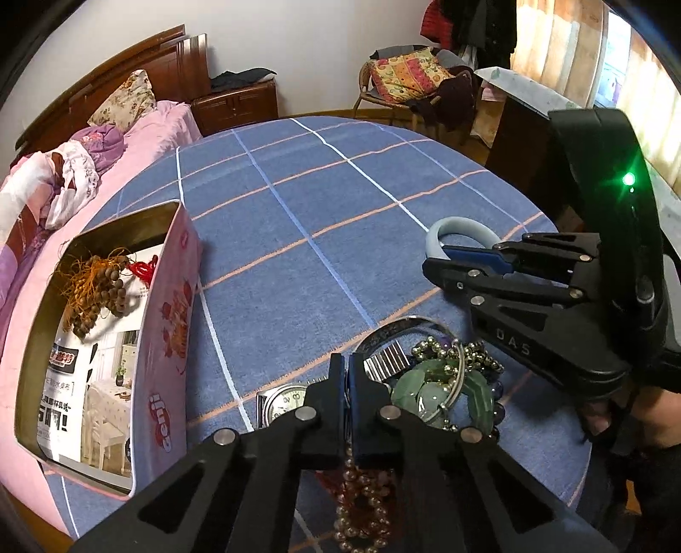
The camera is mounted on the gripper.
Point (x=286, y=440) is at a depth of 2.6 in.
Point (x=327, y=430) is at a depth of 2.9 in.
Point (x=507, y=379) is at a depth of 5.3 in.
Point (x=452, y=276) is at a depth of 6.0 in.
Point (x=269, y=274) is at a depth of 7.1 in.
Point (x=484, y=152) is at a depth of 65.0 in.
